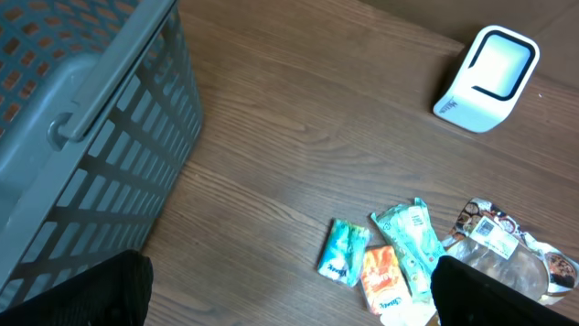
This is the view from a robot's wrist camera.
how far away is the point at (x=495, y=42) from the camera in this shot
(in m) About 0.409 metres
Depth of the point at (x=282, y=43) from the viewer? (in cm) About 48.9 centimetres
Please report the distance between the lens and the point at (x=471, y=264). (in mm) About 394 millimetres
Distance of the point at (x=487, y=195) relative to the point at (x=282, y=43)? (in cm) About 39.7 centimetres
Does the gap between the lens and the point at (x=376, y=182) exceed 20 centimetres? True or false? True
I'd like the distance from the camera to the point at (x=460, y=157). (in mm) About 455 millimetres
